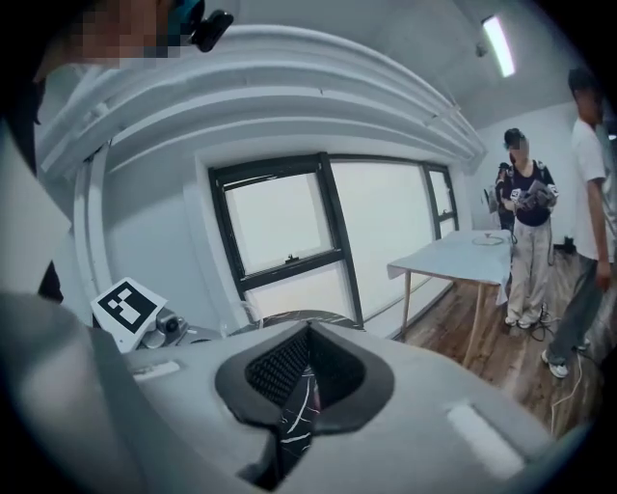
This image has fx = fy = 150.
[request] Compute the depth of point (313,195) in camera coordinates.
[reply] Around 1.229 meters.
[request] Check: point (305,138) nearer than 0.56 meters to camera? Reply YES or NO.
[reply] NO
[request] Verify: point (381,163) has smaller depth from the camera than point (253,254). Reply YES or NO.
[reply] NO
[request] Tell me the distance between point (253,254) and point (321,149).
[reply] About 1.036 meters.
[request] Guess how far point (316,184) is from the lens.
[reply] That's 1.224 meters.
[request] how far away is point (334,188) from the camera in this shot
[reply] Estimated at 1.174 meters.
